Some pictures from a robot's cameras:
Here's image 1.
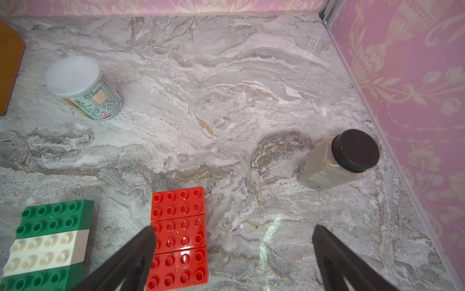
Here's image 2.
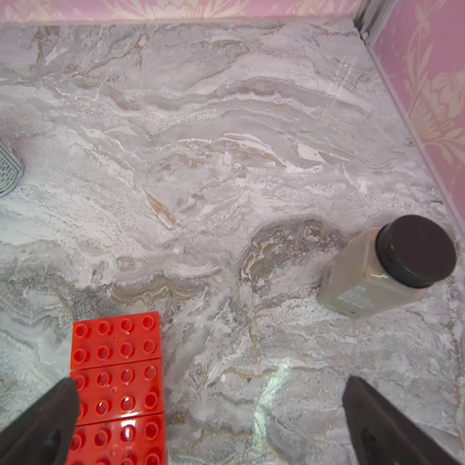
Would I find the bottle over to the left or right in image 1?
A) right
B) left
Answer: A
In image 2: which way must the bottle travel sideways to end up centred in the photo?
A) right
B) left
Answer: B
